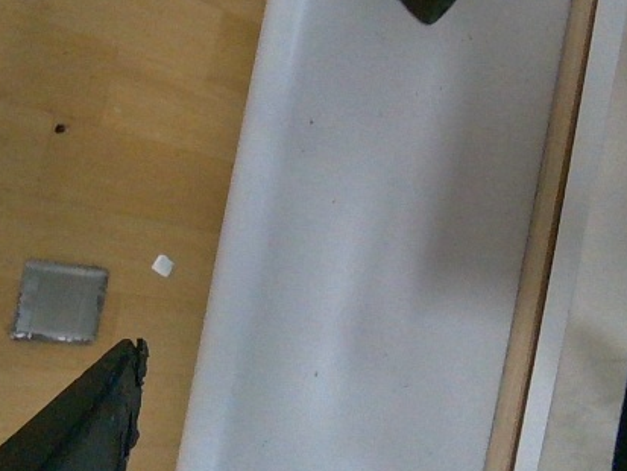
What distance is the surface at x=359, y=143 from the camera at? Roughly 25.2 centimeters
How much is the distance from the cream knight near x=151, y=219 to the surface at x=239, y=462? Cream knight not found
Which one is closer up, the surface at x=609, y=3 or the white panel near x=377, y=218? The white panel near x=377, y=218
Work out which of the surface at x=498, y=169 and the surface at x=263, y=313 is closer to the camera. The surface at x=263, y=313
